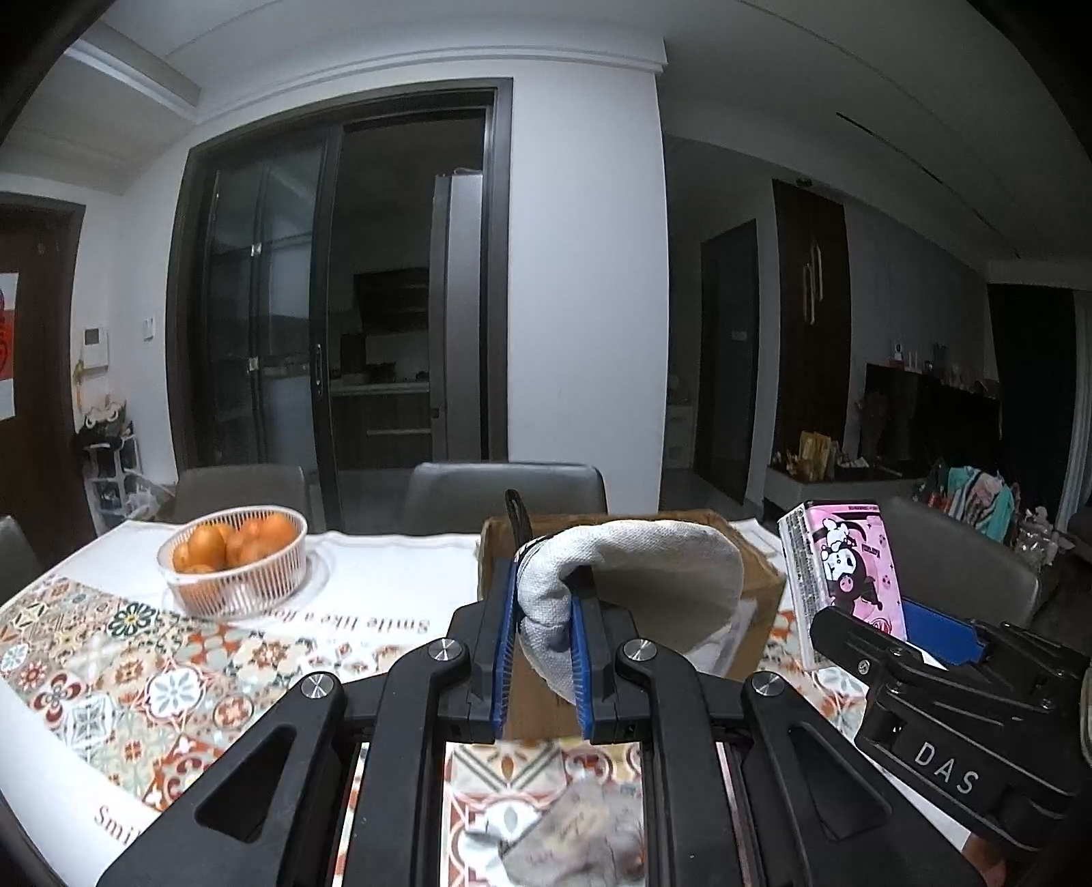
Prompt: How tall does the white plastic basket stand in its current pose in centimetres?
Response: 6.3 centimeters.

